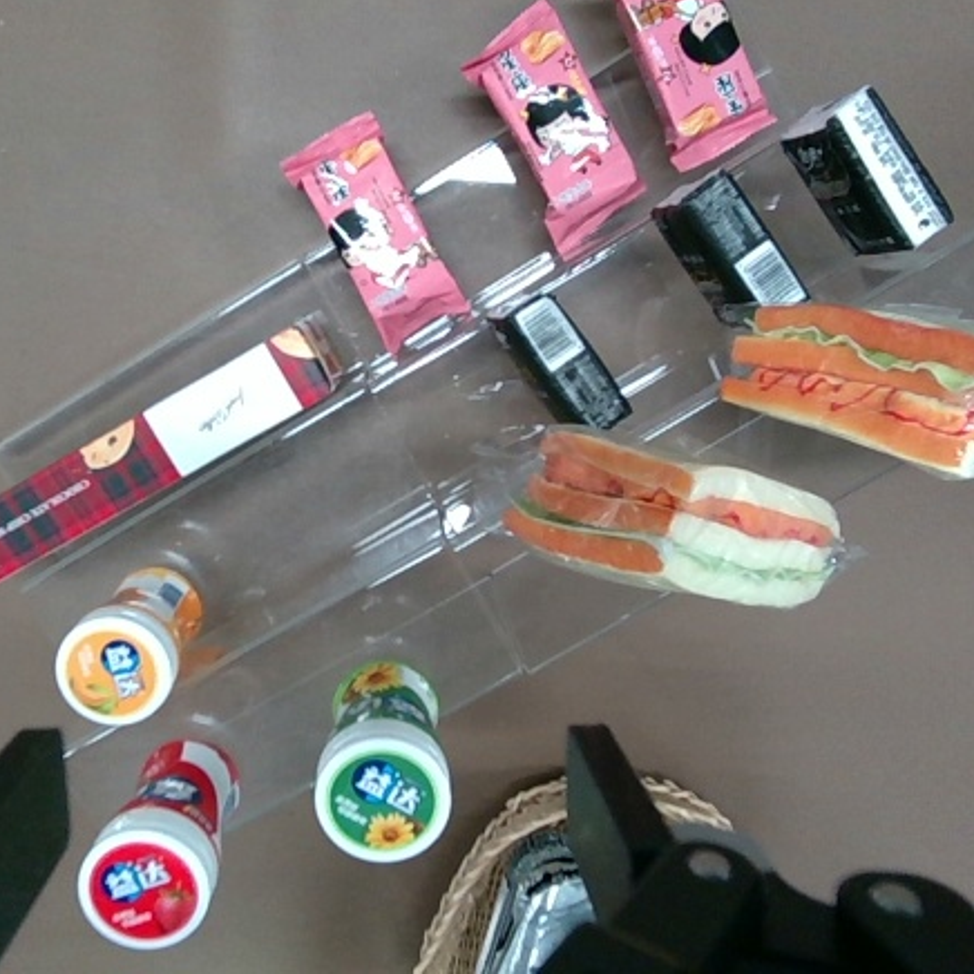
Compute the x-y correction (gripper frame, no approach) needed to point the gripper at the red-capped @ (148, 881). Left by 85 mm, down by 152 mm.
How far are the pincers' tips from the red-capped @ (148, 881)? 248 mm.
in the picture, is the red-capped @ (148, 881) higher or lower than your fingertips Lower.
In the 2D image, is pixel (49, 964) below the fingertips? Yes.
